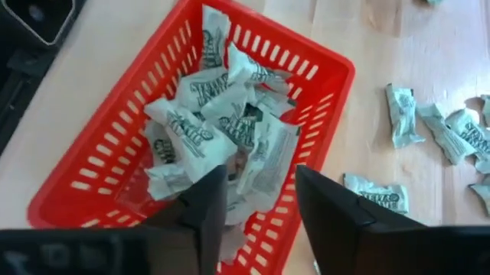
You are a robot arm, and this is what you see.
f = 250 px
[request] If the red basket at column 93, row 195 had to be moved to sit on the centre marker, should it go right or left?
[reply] Right
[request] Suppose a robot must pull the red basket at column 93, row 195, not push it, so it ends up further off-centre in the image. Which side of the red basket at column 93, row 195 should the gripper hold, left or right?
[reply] Left
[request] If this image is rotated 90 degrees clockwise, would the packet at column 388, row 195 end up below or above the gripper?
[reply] Below
